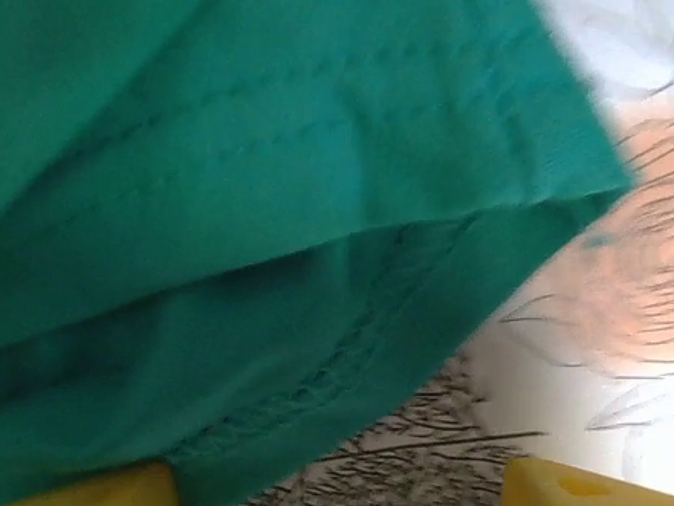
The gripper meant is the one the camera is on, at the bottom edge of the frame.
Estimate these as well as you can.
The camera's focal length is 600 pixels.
Prompt: Next target the green cloth at <190, 173>: what gripper-frame move gets the fingertips there? In mm, please. Digits only. Count left and down and forward as positive.
Response: [19, -50, 3]

